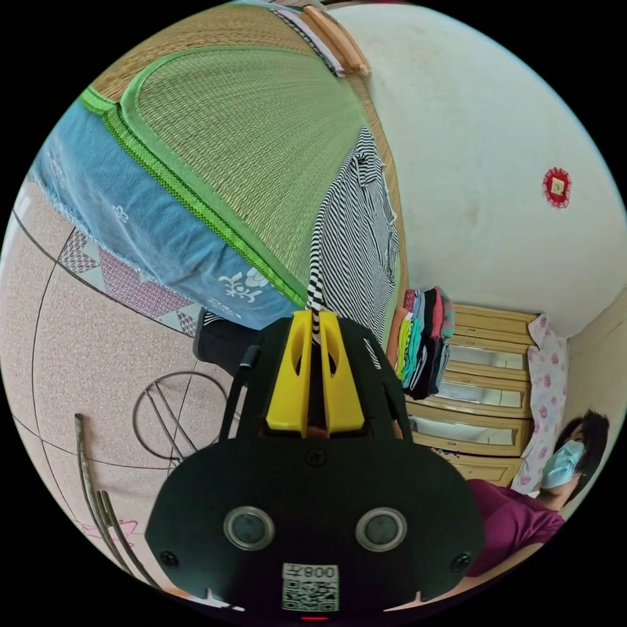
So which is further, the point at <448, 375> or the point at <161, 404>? the point at <448, 375>
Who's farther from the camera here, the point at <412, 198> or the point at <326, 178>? the point at <412, 198>
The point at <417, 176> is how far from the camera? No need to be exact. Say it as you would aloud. one hundred eight centimetres
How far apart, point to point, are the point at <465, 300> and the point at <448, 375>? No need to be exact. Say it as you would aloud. one hundred twelve centimetres
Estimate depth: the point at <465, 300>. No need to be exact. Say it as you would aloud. two hundred eighteen centimetres
